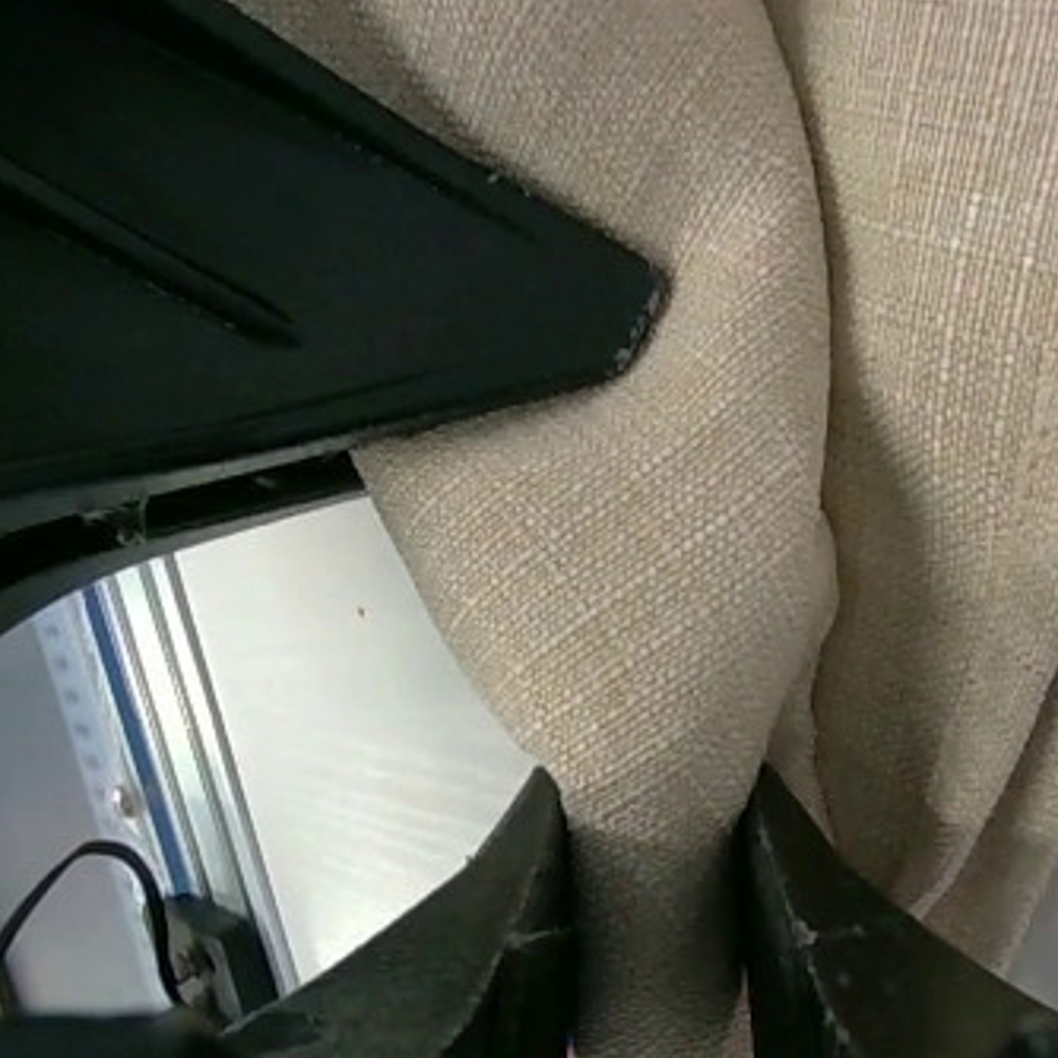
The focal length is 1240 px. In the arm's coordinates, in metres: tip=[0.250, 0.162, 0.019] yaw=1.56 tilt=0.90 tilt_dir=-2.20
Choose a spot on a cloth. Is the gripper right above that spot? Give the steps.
Cloth: pixel (951, 134)
Where the gripper would land: (741, 761)
Error right in the image ≈ 0.025 m
Error up in the image ≈ 0.074 m
Image right, in the arm's axes = (cos(yaw), sin(yaw)) = (cos(1.56), sin(1.56)) = (0.011, 1.000)
Image up, in the arm's axes = (-sin(yaw), cos(yaw)) = (-1.000, 0.011)
Move = error right × image right + error up × image up = 0.025 × (0.011, 1.000) + 0.074 × (-1.000, 0.011) = (-0.074, 0.026) m
New position = tip + move = (0.250, 0.162) + (-0.074, 0.026) = (0.176, 0.188) m
Distance to move = √((-0.074)² + 0.026²) = 0.078 m
Lined up (within 0.02 m)? 0.078 ≥ 0.02, so no
